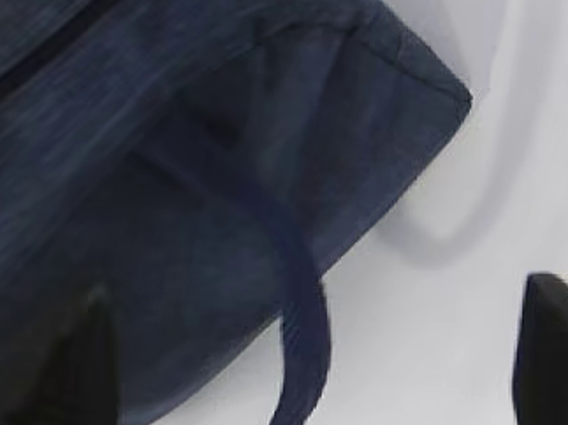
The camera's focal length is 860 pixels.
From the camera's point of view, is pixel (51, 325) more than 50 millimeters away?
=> yes
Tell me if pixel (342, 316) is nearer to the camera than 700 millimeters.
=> yes
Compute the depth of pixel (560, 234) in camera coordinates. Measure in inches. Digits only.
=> 14.0
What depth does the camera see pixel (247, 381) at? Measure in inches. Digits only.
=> 16.3
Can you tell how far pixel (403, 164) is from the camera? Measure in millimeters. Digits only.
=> 334
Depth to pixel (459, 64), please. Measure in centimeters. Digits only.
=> 38.0
